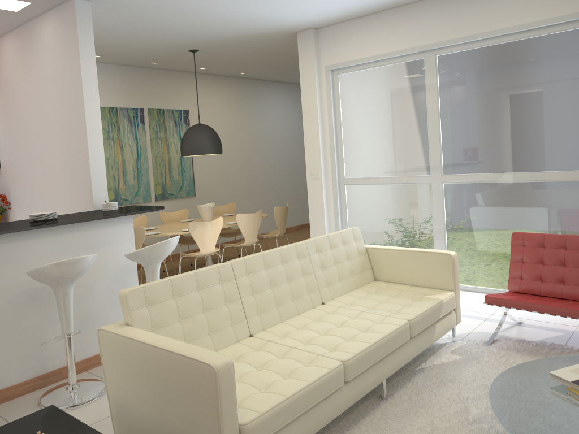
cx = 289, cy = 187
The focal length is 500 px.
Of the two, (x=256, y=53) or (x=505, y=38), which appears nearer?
(x=505, y=38)

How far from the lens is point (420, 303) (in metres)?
3.71

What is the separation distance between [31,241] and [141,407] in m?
1.81

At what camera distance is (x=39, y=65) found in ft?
17.0

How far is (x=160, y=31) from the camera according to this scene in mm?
6012

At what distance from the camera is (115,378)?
2.62 m

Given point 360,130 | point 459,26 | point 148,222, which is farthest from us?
point 148,222

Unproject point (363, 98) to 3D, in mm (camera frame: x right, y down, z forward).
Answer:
(898, -1082, 6090)

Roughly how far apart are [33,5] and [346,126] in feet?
11.9

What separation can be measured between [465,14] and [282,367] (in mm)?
4107

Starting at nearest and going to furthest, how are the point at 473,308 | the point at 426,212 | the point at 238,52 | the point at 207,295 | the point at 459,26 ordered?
the point at 207,295, the point at 473,308, the point at 459,26, the point at 426,212, the point at 238,52

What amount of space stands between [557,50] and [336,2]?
87.2 inches

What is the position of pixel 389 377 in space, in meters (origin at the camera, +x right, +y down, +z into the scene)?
(0.70, 1.32, 3.49)

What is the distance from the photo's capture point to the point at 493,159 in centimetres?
516

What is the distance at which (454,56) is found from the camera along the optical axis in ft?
17.5

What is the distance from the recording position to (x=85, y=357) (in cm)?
398

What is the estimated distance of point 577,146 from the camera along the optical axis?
15.3 feet

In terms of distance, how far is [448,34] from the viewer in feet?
17.3

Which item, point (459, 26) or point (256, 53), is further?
point (256, 53)

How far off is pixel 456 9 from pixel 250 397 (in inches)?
175

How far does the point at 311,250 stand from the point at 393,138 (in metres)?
2.47

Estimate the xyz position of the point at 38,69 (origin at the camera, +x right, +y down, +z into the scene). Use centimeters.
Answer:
(-260, -123, 520)

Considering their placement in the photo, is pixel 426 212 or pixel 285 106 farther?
pixel 285 106
